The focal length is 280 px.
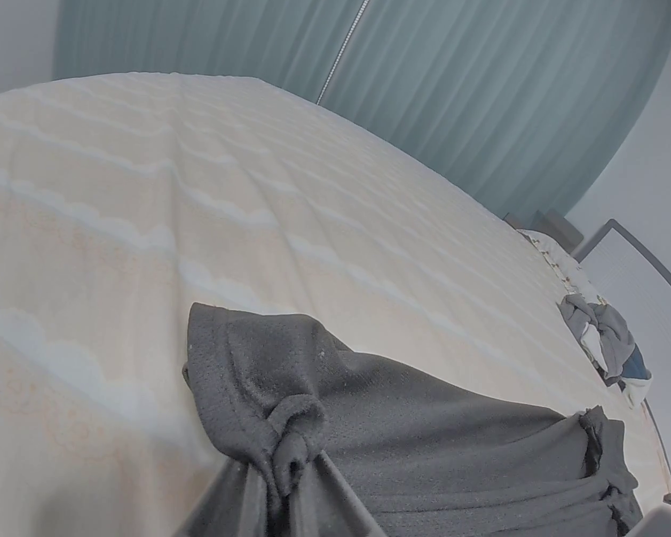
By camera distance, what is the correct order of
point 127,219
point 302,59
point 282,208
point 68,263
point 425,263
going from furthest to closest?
point 302,59
point 425,263
point 282,208
point 127,219
point 68,263

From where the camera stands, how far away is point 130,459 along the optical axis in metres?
0.06

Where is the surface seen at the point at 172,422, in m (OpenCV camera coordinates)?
(-0.054, 0.052, 0.074)

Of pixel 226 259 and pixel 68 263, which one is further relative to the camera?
pixel 226 259

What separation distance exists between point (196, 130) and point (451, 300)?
1.108ft

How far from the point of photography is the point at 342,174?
39.3 cm

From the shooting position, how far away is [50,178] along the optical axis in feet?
0.40

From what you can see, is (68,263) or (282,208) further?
(282,208)

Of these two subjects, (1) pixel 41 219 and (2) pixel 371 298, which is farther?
(2) pixel 371 298

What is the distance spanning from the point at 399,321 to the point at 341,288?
0.161 feet

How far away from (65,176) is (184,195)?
90 millimetres

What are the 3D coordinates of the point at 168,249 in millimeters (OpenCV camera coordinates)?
(-89, -12, 133)

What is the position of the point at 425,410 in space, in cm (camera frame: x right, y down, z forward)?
(5.1, 7.4, 13.6)

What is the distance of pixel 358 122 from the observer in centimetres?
135.3

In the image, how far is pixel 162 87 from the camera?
38.7 cm

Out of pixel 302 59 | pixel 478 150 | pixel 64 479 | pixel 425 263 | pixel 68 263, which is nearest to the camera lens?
pixel 64 479

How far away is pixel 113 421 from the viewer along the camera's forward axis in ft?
0.21

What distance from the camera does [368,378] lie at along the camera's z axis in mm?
128

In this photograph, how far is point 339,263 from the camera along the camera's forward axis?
0.21 meters

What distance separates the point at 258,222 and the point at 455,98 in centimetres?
151.3

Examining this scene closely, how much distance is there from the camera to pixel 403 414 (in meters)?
0.13

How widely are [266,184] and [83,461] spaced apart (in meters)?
0.24

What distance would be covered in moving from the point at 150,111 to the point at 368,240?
1.003 feet
